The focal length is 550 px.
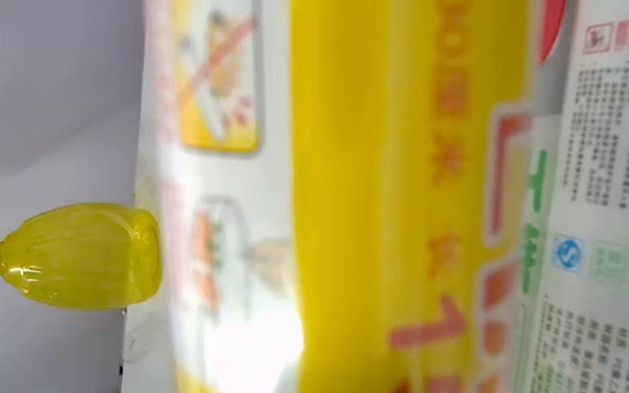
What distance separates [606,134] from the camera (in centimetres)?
14.4

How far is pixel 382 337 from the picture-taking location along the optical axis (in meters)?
0.05

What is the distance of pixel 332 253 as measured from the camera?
0.05 m

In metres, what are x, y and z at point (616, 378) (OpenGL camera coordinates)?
(0.082, -0.046, -0.143)

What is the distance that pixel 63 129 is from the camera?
60.1 cm

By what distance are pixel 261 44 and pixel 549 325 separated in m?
0.13

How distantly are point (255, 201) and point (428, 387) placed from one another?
0.02 meters

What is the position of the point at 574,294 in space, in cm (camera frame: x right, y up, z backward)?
(7.3, -2.6, -14.8)

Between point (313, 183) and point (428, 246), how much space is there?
0.01m

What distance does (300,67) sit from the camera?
51mm

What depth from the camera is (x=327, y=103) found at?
0.166 feet

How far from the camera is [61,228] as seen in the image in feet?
1.51

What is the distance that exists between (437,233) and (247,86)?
0.073ft

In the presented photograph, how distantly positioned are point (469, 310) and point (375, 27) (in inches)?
1.07

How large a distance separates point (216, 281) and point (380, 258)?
17 mm

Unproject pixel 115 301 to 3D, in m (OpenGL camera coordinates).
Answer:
(-0.173, -0.086, -0.483)

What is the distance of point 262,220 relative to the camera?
0.05m

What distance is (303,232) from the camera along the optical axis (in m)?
0.05
